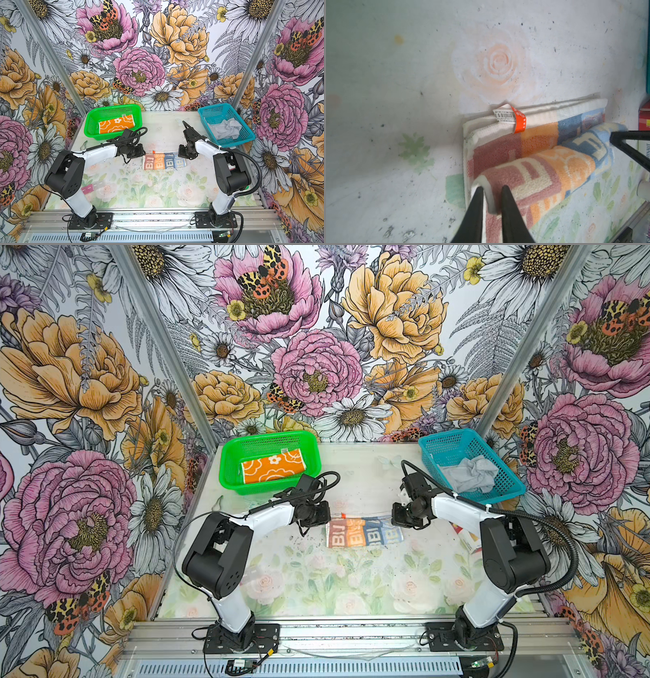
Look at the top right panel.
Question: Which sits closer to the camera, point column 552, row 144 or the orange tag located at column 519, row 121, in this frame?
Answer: The orange tag located at column 519, row 121.

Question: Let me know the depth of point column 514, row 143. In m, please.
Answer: About 0.150m.

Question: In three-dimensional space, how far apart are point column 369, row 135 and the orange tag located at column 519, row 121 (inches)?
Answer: About 5.0in.

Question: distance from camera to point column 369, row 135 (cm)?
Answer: About 10.3cm.

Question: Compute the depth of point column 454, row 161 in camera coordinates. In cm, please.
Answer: About 13.4cm.

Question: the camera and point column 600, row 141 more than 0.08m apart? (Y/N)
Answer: Y.

